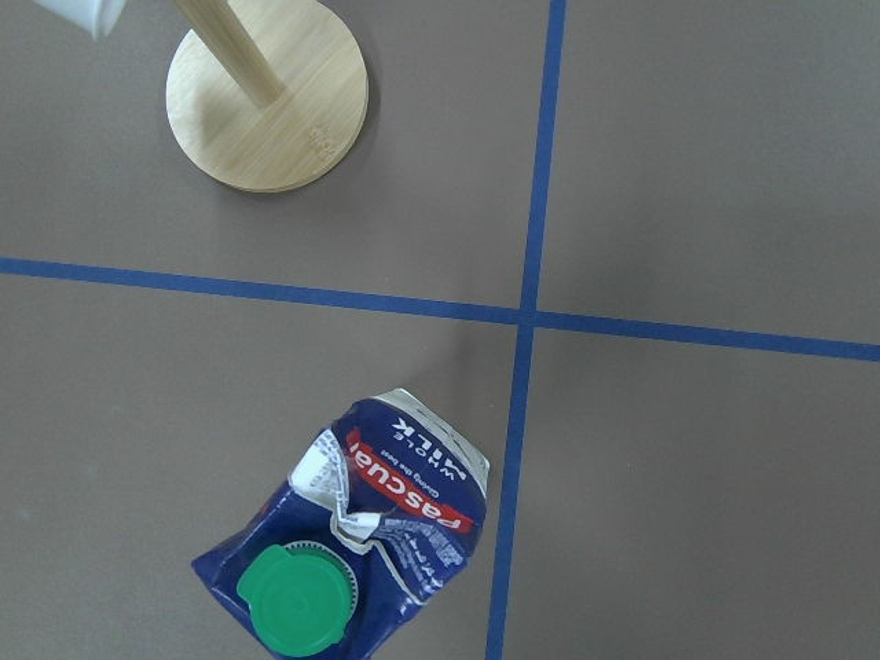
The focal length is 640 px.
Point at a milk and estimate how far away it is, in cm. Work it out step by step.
Pixel: (349, 543)
Opposite edges: (292, 471), (426, 603)
Apparent size = sqrt((426 - 292)^2 + (603 - 471)^2) = 188 px
True size: about 5.7 cm
Distance = focal length * true size / apparent size = 640 * 5.7 / 188 = 19.4 cm
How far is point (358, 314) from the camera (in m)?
0.396
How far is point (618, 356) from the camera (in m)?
0.385
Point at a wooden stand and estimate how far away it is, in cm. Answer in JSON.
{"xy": [270, 96], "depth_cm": 38.4}
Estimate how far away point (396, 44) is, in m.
0.405
